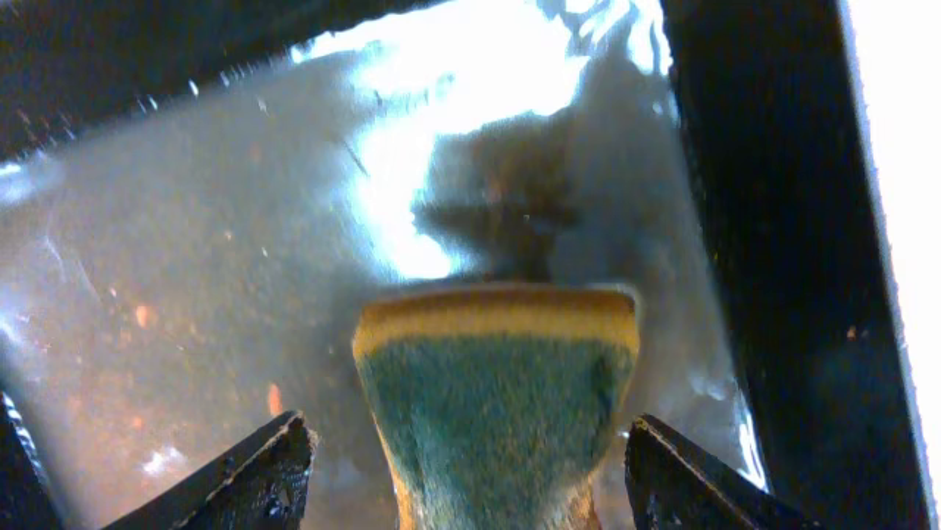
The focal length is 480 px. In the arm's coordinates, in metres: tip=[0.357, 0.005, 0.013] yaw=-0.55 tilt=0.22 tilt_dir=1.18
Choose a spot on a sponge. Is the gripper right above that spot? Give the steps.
Sponge: at (494, 365)
Where the gripper would land: (465, 438)
Gap right in the image ≈ 0.006 m
Gap up in the image ≈ 0.021 m
Image right, in the arm's axes = (cos(yaw), sin(yaw)) = (cos(-0.55), sin(-0.55)) = (0.853, -0.523)
Image up, in the arm's axes = (-sin(yaw), cos(yaw)) = (0.523, 0.853)
Move = gap right × image right + gap up × image up = 0.006 × (0.853, -0.523) + 0.021 × (0.523, 0.853) = (0.016, 0.015) m
Target = tip + move = (0.357, 0.005) + (0.016, 0.015) = (0.373, 0.020) m
Distance to move = √(0.016² + 0.015²) = 0.022 m
Lined up (within 0.02 m)? 0.022 ≥ 0.02, so no
